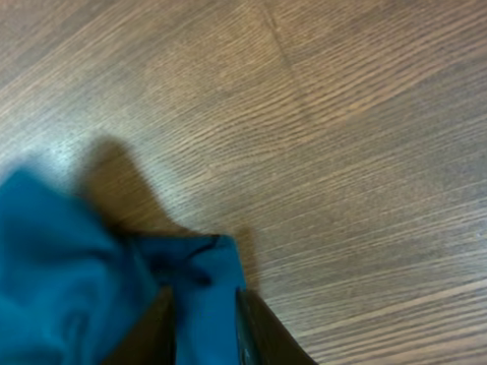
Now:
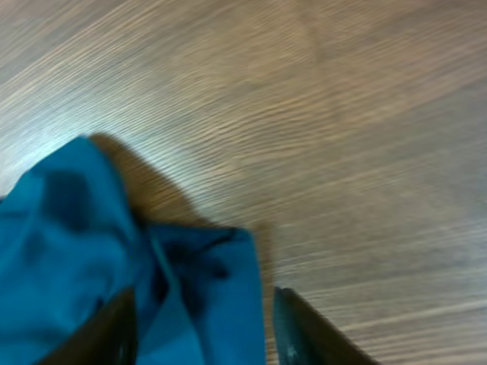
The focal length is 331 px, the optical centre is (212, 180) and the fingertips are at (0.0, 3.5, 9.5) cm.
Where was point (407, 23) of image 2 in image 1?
[364, 24]
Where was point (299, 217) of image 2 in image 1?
[279, 219]
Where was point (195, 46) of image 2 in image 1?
[165, 58]
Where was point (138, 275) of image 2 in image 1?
[122, 289]
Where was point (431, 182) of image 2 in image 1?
[402, 175]
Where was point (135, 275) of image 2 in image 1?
[119, 289]
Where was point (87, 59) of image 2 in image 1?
[60, 78]
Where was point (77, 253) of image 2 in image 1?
[57, 275]
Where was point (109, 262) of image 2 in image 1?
[90, 282]
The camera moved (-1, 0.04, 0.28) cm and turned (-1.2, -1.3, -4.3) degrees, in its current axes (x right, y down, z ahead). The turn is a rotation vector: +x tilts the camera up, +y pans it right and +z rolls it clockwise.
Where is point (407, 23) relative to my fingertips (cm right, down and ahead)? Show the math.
Same point in image 1: (364, 24)
Lens distortion: small
Corrected for the turn = (364, 24) rotated by (1.2, 1.3, 4.3) degrees = (387, 26)
Shift in x = 387 − 407 = -20 px
Pixels from centre = 387 − 212 = 175 px
Depth = (focal length × move right − pixels from centre × move ahead) ÷ shift = (331 × (-1) − 175 × 0.28) ÷ (-20) = (-331 − 49) ÷ (-20) = -380 ÷ (-20) = 19.0 cm
Right of the camera = (x − centre x) × depth ÷ focal length = (407 − 212) × 19.0 ÷ 331 = 11.2 cm
Down from the camera = (y − centre y) × depth ÷ focal length = (23 − 180) × 19.0 ÷ 331 = -9.0 cm
Offset = (right, down, depth) − fingertips = (11.2, -9.0, 19.0) − (0.0, 3.5, 9.5) = (11.2, -12.5, 9.5) cm
If I closed now, would that point be between the fingertips? no
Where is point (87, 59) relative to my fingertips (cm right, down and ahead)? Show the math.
Same point in image 1: (60, 78)
Lens distortion: small
Corrected for the turn = (60, 78) rotated by (1.2, 1.3, 4.3) degrees = (76, 61)
Shift in x = 76 − 87 = -11 px
Pixels from centre = 76 − 212 = -136 px
Depth = (focal length × move right − pixels from centre × move ahead) ÷ shift = (331 × (-1) − (-136) × 0.28) ÷ (-11) = (-331 − (-38.08)) ÷ (-11) = -292.92 ÷ (-11) = 26.6 cm
Right of the camera = (x − centre x) × depth ÷ focal length = (87 − 212) × 26.6 ÷ 331 = -10.0 cm
Down from the camera = (y − centre y) × depth ÷ focal length = (59 − 180) × 26.6 ÷ 331 = -9.7 cm
Offset = (right, down, depth) − fingertips = (-10.0, -9.7, 26.6) − (0.0, 3.5, 9.5) = (-10.0, -13.2, 17.1) cm
If I closed now, would that point be between the fingertips? no
